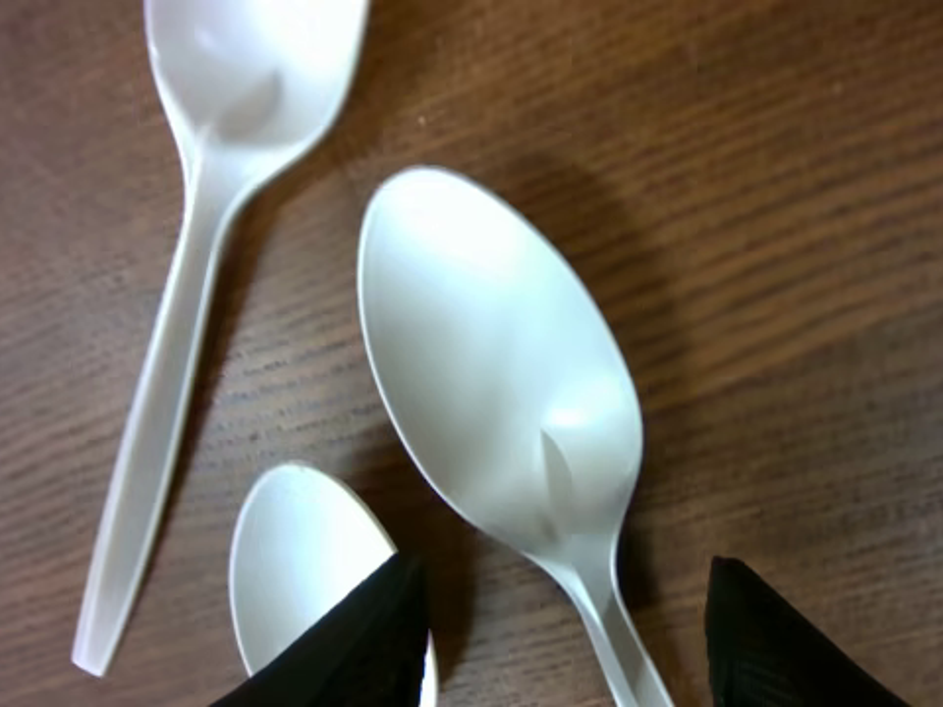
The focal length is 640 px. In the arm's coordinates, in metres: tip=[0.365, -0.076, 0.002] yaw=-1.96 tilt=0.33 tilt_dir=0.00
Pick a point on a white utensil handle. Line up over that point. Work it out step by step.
White utensil handle: at (164, 391)
Spot straight below the gripper: (570, 562)
Error right in the picture ≈ -0.079 m
Error up in the picture ≈ 0.023 m
Picture right, in the arm's axes = (cos(yaw), sin(yaw)) = (cos(-1.96), sin(-1.96)) = (-0.379, -0.925)
Picture up, in the arm's axes = (-sin(yaw), cos(yaw)) = (0.925, -0.379)
Move = error right * picture right + error up * picture up = -0.079 * (-0.379, -0.925) + 0.023 * (0.925, -0.379) = (0.051, 0.064) m
Goal = tip + move = (0.365, -0.076) + (0.051, 0.064) = (0.416, -0.012) m
Distance to move = sqrt(0.051^2 + 0.064^2) = 0.082 m
Lined up before the move (within 0.02 m)? 0.082 >= 0.02, so no
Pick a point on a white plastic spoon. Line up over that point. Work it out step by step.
White plastic spoon: at (311, 543)
Spot straight below the gripper: (570, 562)
Error right in the picture ≈ -0.047 m
Error up in the picture ≈ -0.002 m
Picture right, in the arm's axes = (cos(yaw), sin(yaw)) = (cos(-1.96), sin(-1.96)) = (-0.379, -0.925)
Picture up, in the arm's axes = (-sin(yaw), cos(yaw)) = (0.925, -0.379)
Move = error right * picture right + error up * picture up = -0.047 * (-0.379, -0.925) + (-0.002) * (0.925, -0.379) = (0.016, 0.044) m
Goal = tip + move = (0.365, -0.076) + (0.016, 0.044) = (0.381, -0.032) m
Distance to move = sqrt(0.016^2 + 0.044^2) = 0.047 m
Lined up before the move (within 0.02 m)? 0.047 >= 0.02, so no
